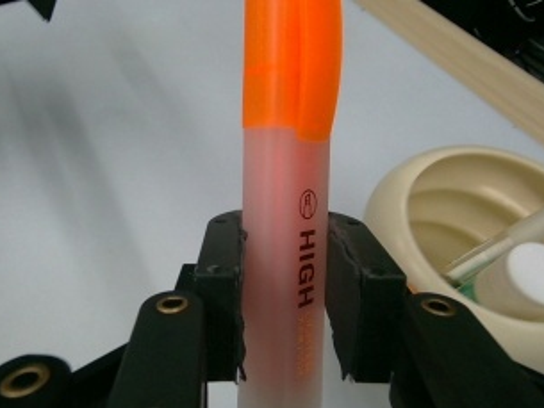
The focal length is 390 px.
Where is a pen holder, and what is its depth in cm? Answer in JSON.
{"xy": [450, 198], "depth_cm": 20.3}
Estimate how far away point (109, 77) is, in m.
0.359
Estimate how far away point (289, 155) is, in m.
0.080
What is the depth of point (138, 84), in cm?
35.3
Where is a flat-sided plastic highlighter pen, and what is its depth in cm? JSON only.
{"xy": [293, 27], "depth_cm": 7.4}
